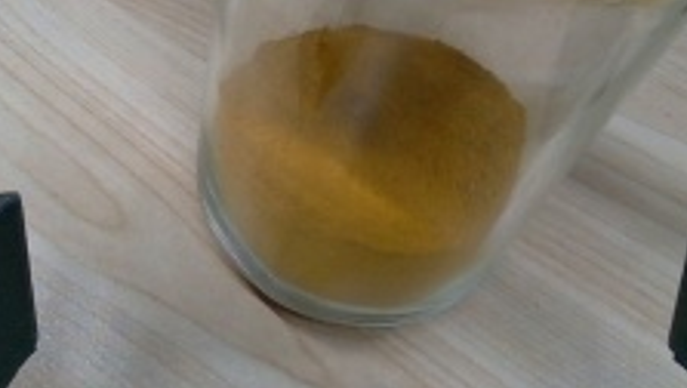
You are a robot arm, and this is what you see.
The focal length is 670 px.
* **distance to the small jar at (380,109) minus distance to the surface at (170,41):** -9 cm
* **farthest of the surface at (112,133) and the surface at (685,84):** The surface at (685,84)
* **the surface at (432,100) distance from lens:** 9 cm
